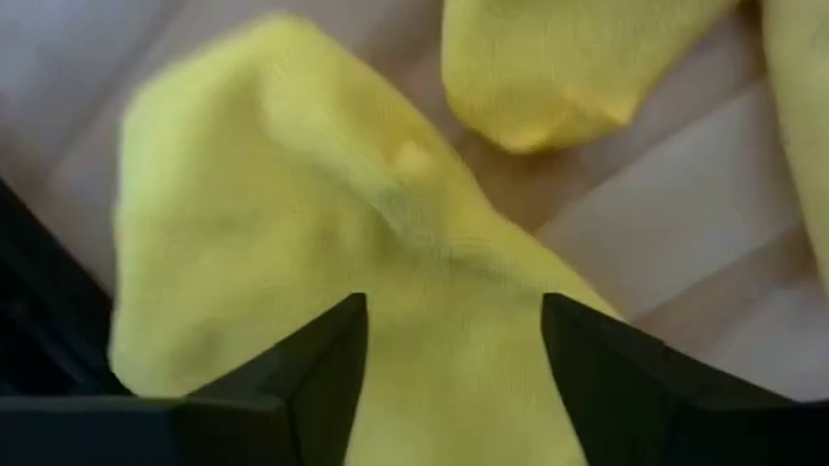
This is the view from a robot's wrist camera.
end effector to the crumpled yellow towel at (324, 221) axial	20 millimeters
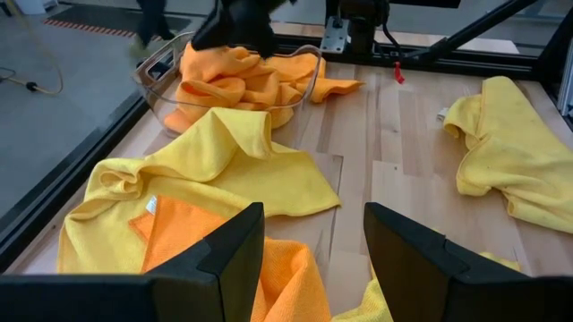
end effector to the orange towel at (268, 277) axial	138 millimeters
